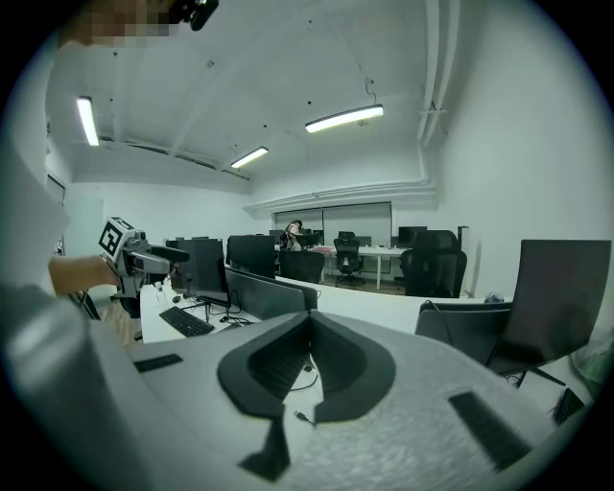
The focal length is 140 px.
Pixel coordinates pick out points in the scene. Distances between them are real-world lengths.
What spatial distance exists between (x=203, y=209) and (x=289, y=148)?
9.815 ft

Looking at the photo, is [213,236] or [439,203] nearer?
[439,203]

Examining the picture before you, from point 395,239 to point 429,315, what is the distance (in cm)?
305.6

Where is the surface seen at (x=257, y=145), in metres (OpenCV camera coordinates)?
(-1.278, -2.440, 3.193)

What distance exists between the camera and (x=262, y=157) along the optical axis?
3827 mm

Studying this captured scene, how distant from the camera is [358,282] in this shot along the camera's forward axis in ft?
10.259

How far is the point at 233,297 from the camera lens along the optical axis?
85.1 centimetres

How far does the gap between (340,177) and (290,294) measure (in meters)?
3.394

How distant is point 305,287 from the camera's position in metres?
0.589

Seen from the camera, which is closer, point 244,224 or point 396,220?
point 396,220

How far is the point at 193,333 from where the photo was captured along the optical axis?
54.6 cm

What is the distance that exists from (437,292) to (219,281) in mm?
1490

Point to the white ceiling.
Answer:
(288, 77)

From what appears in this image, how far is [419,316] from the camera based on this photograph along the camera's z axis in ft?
1.112

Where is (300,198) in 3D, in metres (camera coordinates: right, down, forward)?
(-0.184, -1.094, 3.674)

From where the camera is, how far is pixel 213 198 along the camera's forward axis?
3.928m

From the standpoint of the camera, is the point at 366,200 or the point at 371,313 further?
the point at 366,200

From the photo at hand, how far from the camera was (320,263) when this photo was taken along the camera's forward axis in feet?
4.659
